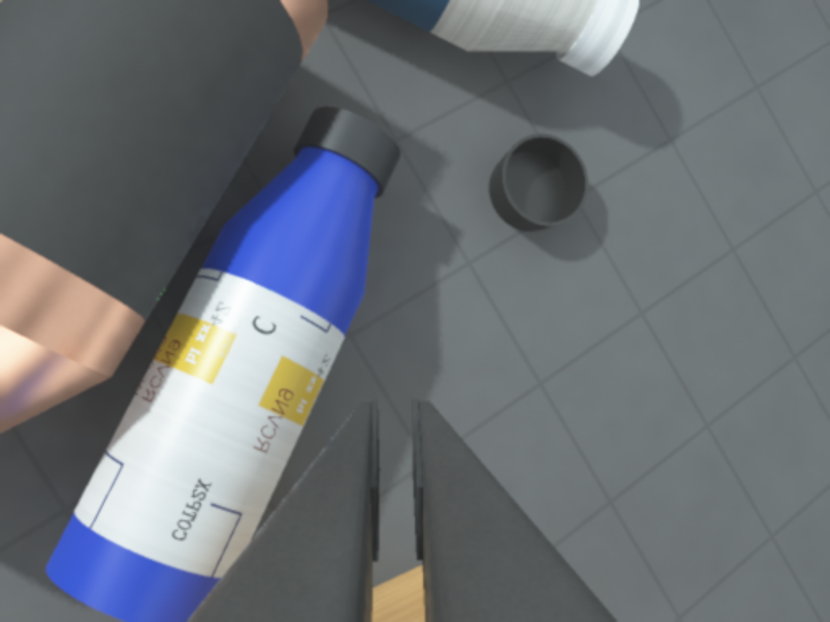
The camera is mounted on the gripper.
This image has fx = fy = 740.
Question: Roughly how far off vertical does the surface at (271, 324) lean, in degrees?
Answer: ~87 deg

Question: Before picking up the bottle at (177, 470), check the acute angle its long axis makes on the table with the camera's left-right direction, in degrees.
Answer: ~66 deg

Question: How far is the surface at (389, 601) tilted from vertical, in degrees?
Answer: ~0 deg

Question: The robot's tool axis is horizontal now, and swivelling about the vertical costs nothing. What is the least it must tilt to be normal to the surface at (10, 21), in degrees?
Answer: ~52 deg

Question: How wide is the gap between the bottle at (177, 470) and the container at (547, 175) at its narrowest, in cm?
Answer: ~3.8 cm

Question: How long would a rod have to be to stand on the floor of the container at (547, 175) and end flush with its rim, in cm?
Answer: ~1.2 cm

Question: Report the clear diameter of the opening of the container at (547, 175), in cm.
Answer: ~3.0 cm

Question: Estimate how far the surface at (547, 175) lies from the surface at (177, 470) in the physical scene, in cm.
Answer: ~16.2 cm

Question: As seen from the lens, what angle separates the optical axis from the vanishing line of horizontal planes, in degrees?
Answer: ~73 deg

